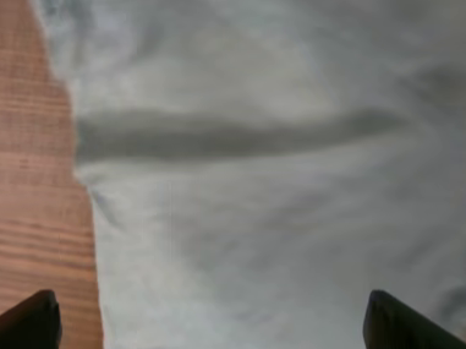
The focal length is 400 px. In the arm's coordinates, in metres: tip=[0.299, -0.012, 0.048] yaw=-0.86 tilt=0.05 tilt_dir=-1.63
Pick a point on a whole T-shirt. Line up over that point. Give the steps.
Whole T-shirt: pixel (339, 103)
Where the gripper would land: (207, 184)
Offset right in the picture ≈ 0.044 m
Offset up in the picture ≈ 0.032 m
Picture right, in the arm's axes = (cos(yaw), sin(yaw)) = (cos(-0.86), sin(-0.86)) = (0.652, -0.758)
Picture up, in the arm's axes = (-sin(yaw), cos(yaw)) = (0.758, 0.652)
Move = offset right * picture right + offset up * picture up = 0.044 * (0.652, -0.758) + 0.032 * (0.758, 0.652) = (0.053, -0.012) m
Target = tip + move = (0.299, -0.012) + (0.053, -0.012) = (0.352, -0.024) m
Length of the move = sqrt(0.053^2 + (-0.012)^2) = 0.054 m
Lined up already (within 0.02 m)? 0.054 >= 0.02, so no
